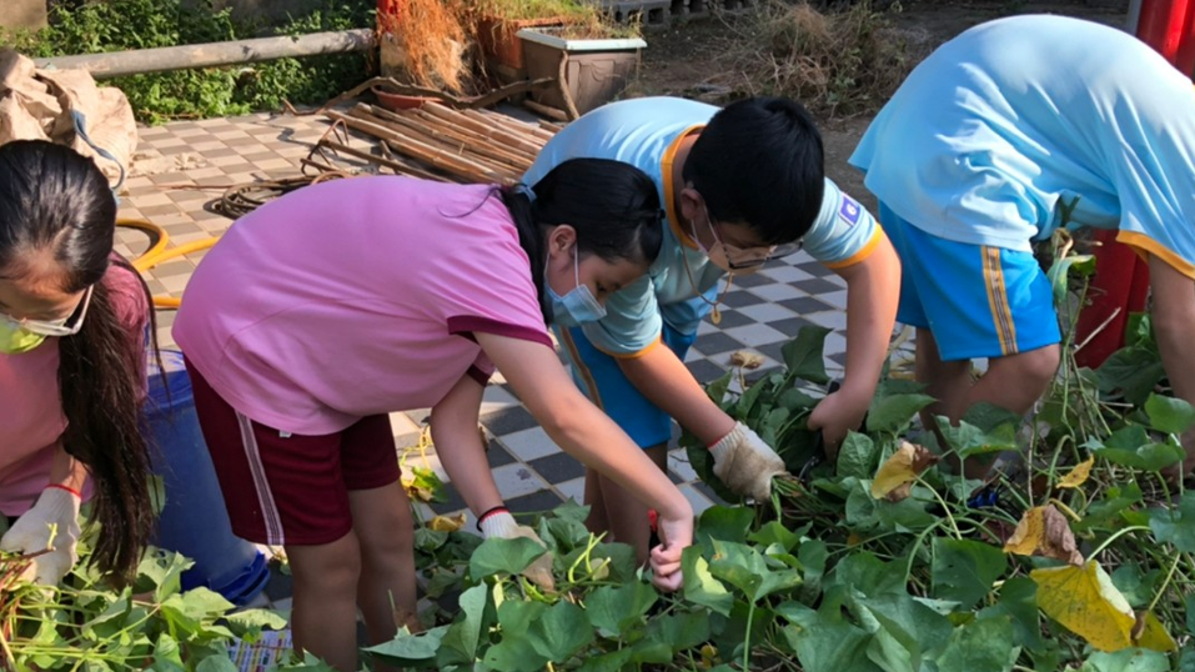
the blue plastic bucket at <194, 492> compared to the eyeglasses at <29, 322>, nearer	the eyeglasses
